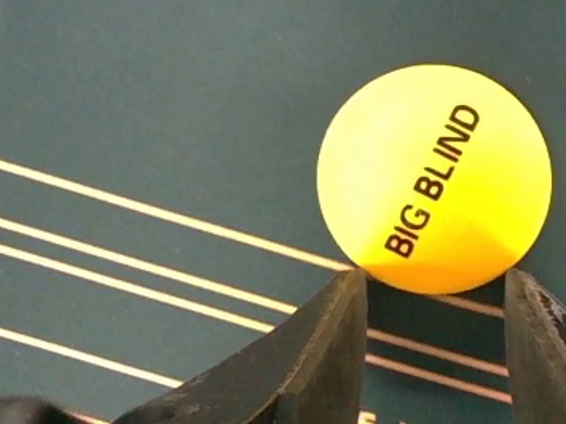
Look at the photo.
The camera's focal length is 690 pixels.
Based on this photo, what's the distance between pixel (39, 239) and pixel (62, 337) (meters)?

0.024 m or so.

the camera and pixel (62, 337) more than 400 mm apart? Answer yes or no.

No

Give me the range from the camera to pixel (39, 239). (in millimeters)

Pixel (39, 239) sits about 171 mm away.

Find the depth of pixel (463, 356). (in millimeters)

I'd estimate 152 mm.

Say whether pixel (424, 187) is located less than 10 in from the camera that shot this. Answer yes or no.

Yes

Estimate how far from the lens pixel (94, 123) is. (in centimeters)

Roughly 16.0 cm from the viewpoint.

